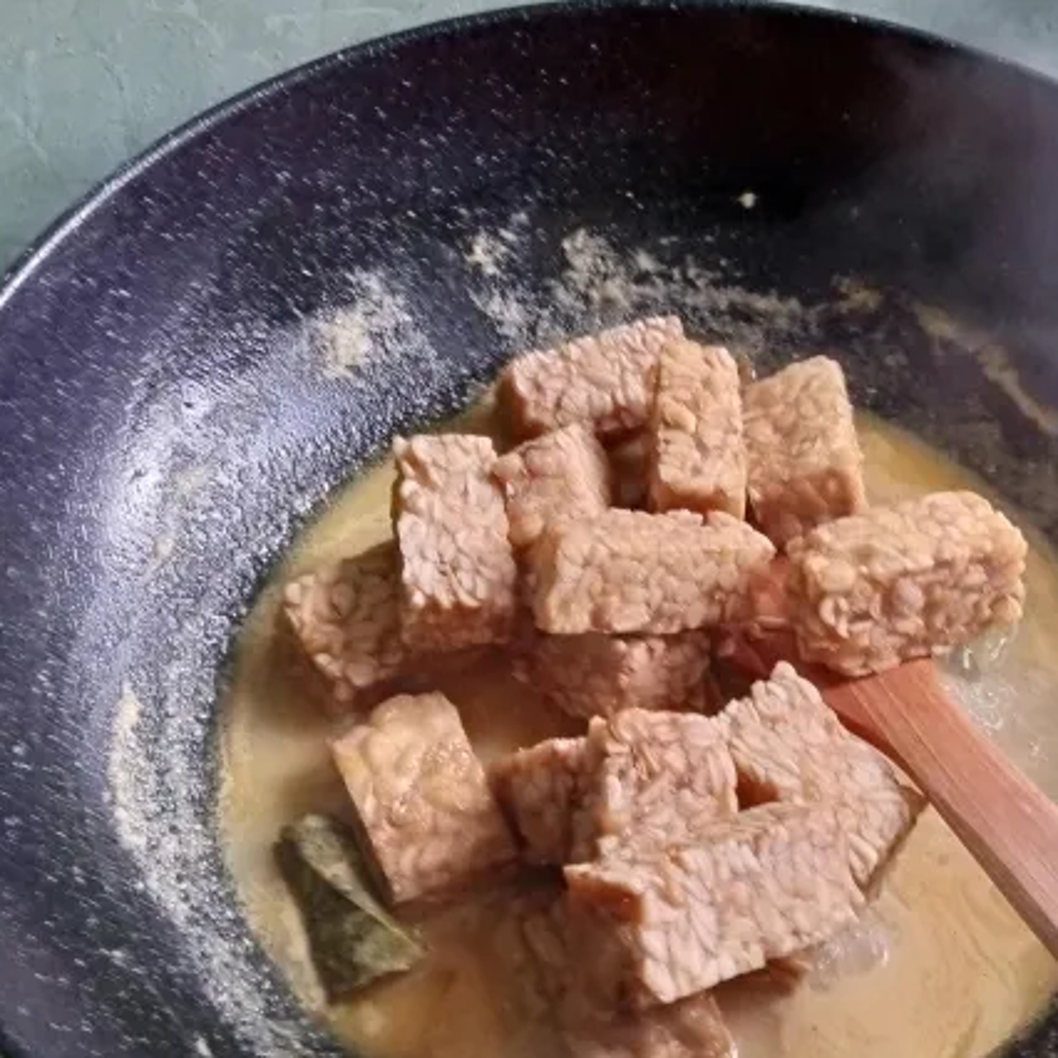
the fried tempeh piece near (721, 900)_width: 29 millimeters
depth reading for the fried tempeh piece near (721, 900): 475 millimeters
